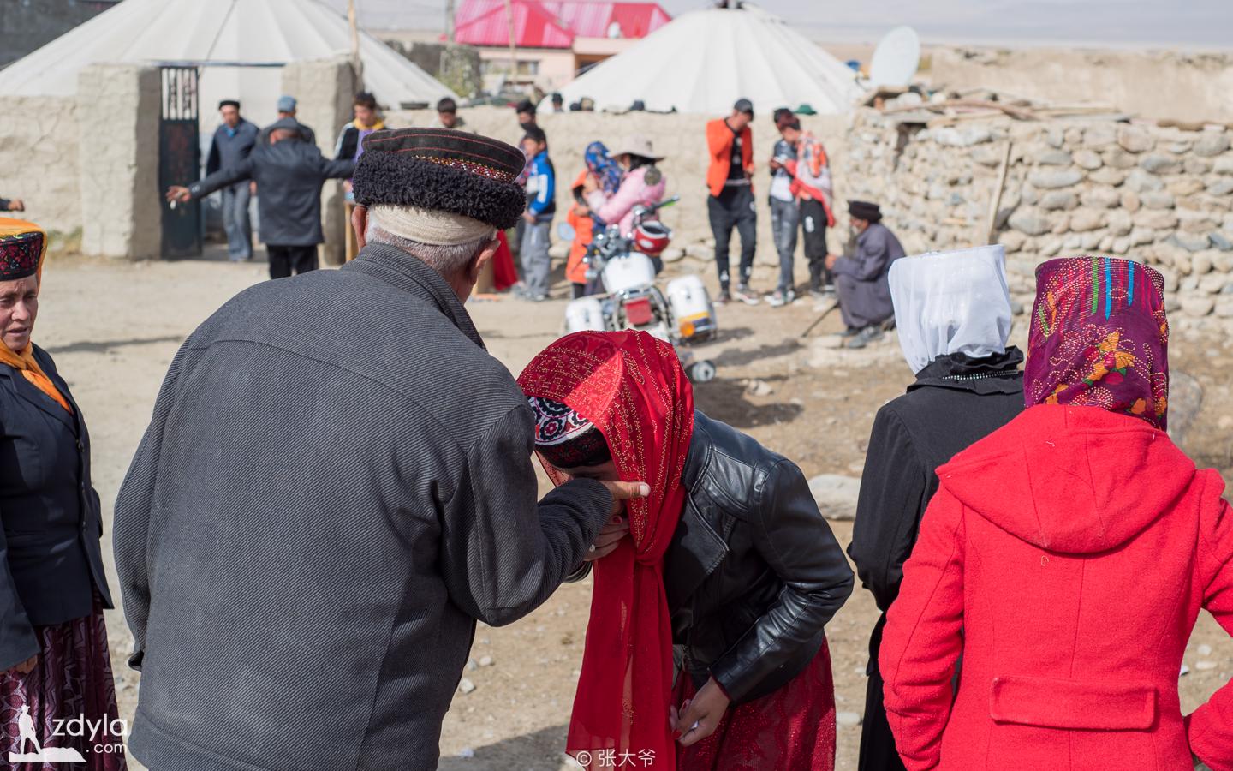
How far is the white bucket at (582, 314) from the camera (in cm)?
748.8
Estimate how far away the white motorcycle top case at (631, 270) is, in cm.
762.5
